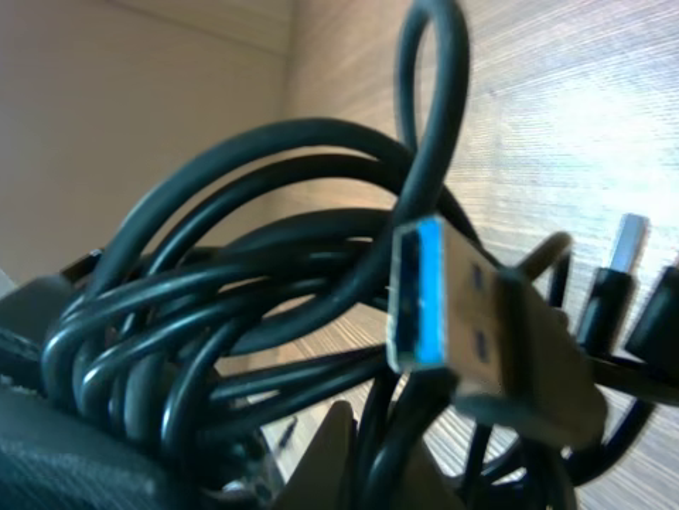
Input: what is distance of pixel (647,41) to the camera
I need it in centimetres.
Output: 21.4 centimetres
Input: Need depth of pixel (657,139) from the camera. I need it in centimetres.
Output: 20.6 centimetres
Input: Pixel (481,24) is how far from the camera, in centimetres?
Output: 33.7 centimetres
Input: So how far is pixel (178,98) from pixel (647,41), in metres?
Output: 0.771 metres
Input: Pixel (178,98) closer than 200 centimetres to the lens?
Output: yes
